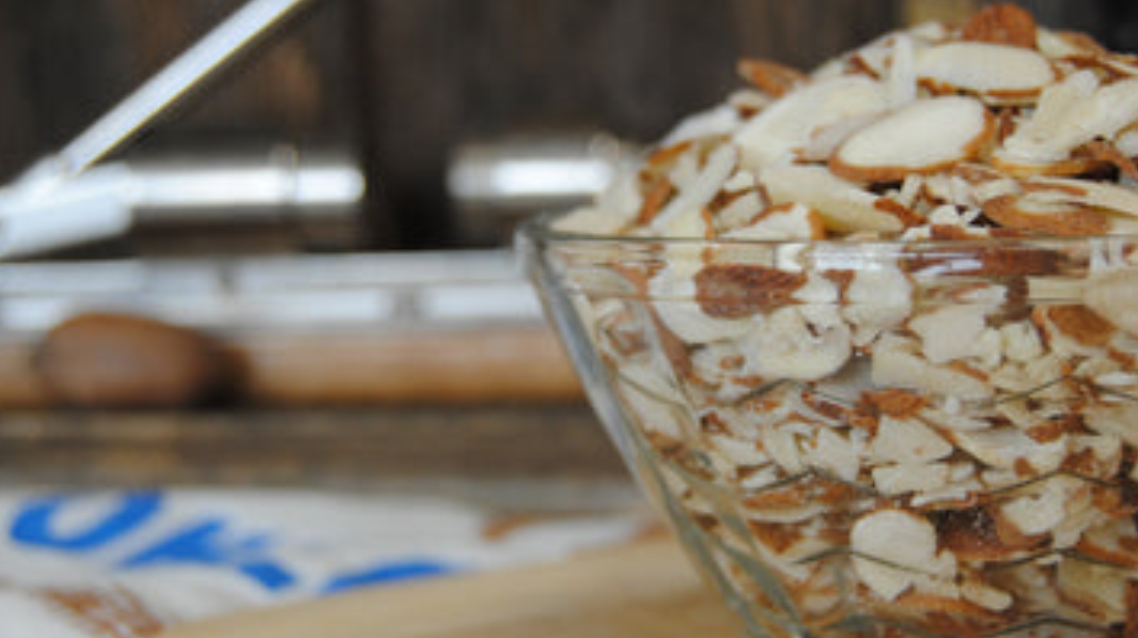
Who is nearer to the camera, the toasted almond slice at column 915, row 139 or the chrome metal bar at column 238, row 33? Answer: the toasted almond slice
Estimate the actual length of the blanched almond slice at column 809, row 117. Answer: 1.9 centimetres
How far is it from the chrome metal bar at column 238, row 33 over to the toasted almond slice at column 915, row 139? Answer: 30.2 centimetres
